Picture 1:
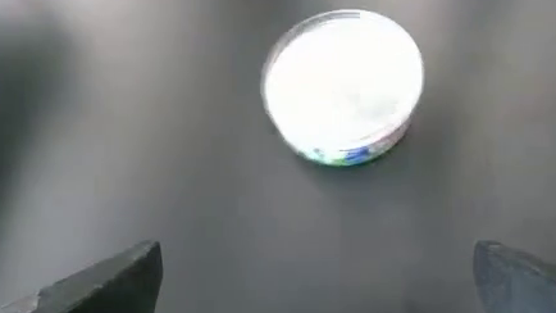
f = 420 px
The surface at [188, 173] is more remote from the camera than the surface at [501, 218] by 4.3 centimeters.
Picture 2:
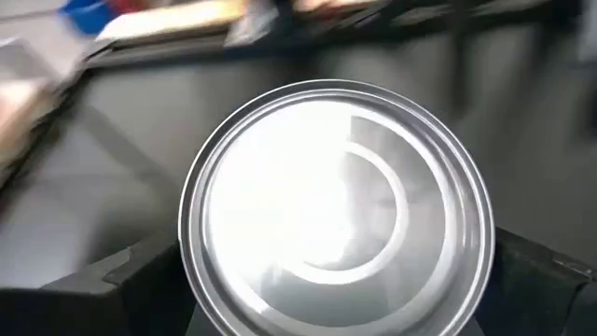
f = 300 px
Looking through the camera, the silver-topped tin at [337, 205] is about 9.7 centimeters away.
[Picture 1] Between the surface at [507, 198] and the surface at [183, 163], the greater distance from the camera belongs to the surface at [183, 163].
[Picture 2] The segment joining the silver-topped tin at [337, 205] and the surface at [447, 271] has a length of 3.7 centimeters.
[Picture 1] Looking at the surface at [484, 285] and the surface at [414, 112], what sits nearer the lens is the surface at [484, 285].
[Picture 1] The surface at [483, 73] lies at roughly 25.3 centimeters from the camera.
